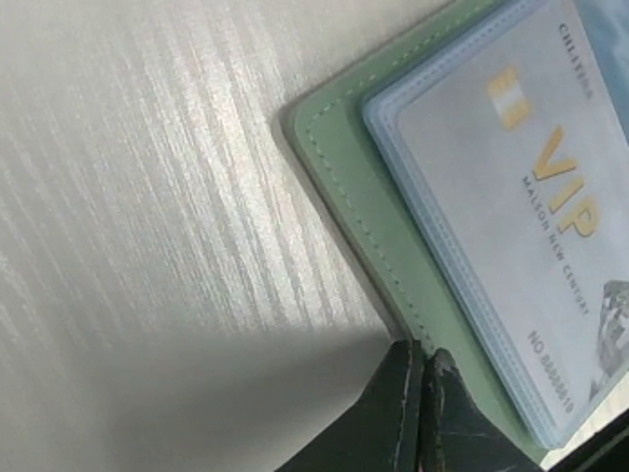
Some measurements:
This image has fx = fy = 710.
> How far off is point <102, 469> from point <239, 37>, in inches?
3.1 inches
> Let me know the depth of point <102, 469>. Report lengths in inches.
4.9 inches
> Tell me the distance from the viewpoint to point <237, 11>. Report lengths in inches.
5.1 inches
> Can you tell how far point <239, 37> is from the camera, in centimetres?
13.0 centimetres
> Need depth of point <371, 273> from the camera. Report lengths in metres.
0.144 metres
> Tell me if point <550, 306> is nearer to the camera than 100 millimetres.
no
